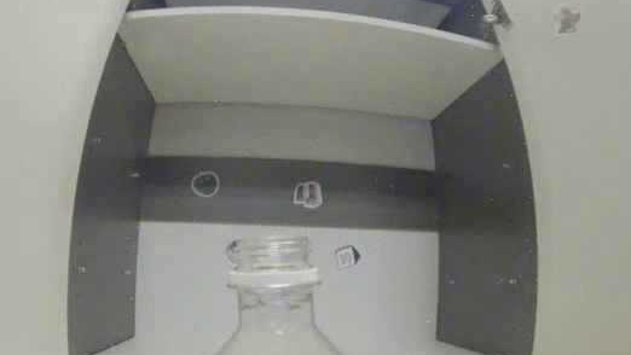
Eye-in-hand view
From where the picture was taken, the point at <152, 307> is about 538mm away.
From the lens, the point at <187, 232> is about 584mm away.
The 3D distance between the point at <187, 232> and the point at <152, 307> comes to 150mm.
The camera is separated from the point at <555, 36> by 364mm.
The vector from the point at <555, 36> to the point at <364, 34> has a length of 247mm.
